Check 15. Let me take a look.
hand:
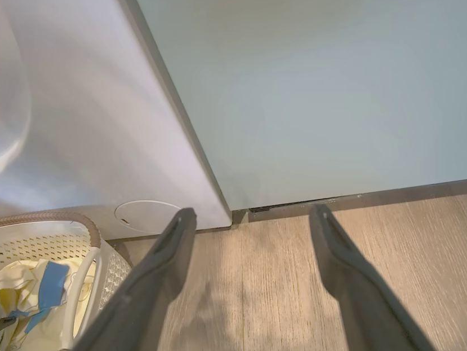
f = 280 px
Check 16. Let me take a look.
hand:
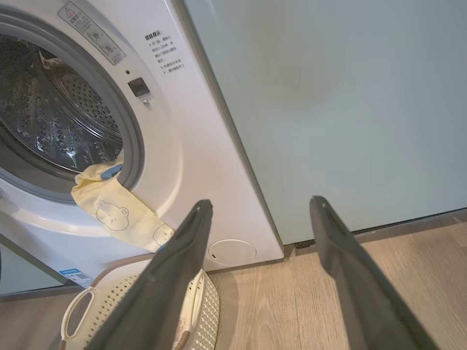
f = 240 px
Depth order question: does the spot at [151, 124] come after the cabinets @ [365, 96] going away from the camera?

yep

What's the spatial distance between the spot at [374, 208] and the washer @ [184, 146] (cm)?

That's roughly 37.2 cm.

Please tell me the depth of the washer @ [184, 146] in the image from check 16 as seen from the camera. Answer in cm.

Roughly 37.7 cm.

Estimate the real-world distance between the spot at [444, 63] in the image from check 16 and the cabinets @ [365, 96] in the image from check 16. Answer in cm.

Just about 10.6 cm.

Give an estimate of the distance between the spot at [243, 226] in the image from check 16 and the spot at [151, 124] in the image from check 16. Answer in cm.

Roughly 25.9 cm.

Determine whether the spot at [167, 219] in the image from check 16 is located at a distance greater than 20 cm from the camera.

yep

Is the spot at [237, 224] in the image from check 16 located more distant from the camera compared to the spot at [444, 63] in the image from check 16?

yep

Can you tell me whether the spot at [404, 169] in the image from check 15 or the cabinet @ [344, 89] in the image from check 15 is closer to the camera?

Going with the cabinet @ [344, 89] in the image from check 15.

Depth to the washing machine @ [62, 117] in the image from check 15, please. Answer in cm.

Approximately 26.2 cm.

